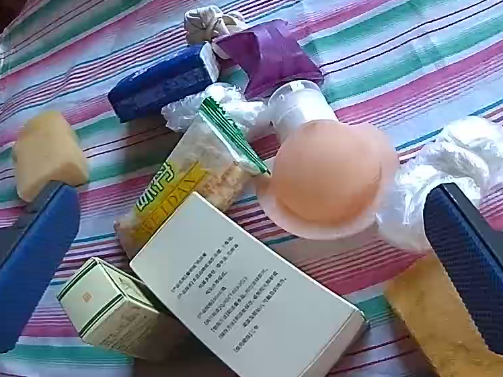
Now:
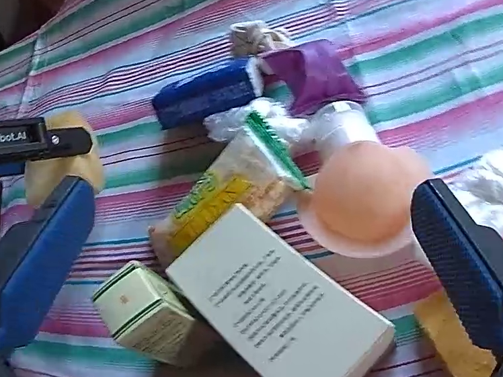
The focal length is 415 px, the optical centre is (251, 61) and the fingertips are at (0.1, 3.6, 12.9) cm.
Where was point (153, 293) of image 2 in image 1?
[114, 289]
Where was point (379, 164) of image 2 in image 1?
[337, 143]
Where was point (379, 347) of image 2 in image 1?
[348, 331]
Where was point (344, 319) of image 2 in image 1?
[307, 305]
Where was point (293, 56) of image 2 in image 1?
[246, 38]
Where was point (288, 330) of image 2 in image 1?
[250, 319]
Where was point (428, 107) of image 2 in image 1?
[388, 81]
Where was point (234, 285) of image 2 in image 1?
[195, 275]
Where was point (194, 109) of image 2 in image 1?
[149, 100]
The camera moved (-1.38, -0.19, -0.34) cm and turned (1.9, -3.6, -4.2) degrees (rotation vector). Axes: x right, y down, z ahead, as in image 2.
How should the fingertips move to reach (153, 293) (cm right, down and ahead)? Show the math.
Same point in image 1: (114, 289)
Lens distortion: too large to triangulate
Estimated depth ≈ 14.9 cm
Right of the camera ≈ -4.1 cm
Down from the camera ≈ 9.6 cm
From the fingertips = (right, down, depth) − fingertips = (-4.1, 9.6, 14.9) − (0.1, 3.6, 12.9) = (-4.2, 6.0, 2.0) cm
Between the fingers? no
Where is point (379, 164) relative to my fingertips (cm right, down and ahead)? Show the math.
Same point in image 1: (337, 143)
Lens distortion: too large to triangulate
Estimated depth ≈ 20.0 cm
Right of the camera ≈ 6.5 cm
Down from the camera ≈ 5.3 cm
From the fingertips = (right, down, depth) − fingertips = (6.5, 5.3, 20.0) − (0.1, 3.6, 12.9) = (6.4, 1.7, 7.1) cm
Between the fingers? no
